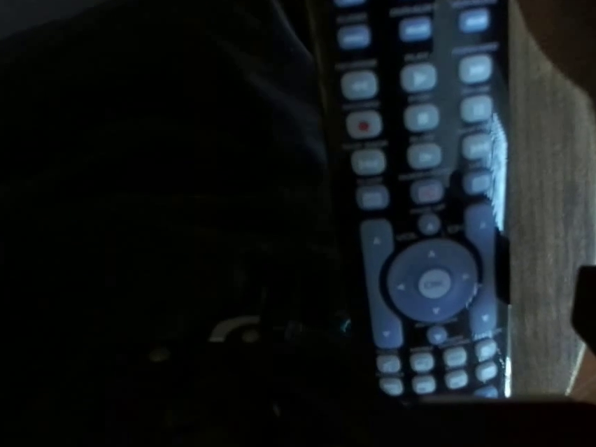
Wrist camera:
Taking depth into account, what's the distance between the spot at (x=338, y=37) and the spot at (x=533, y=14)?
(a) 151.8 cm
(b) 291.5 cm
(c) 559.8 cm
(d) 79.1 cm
d

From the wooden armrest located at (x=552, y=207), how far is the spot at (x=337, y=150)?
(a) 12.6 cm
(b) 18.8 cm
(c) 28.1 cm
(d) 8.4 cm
d

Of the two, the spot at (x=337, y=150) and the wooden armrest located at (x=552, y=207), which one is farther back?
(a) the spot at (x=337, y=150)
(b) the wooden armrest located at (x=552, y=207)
b

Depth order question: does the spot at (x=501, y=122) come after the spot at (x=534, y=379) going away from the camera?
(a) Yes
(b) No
b

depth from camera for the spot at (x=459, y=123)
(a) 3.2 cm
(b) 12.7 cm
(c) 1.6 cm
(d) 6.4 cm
b

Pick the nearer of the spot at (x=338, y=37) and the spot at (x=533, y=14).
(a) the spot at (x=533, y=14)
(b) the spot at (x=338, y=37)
b

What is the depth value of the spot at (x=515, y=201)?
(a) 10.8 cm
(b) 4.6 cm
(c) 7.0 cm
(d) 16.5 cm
d

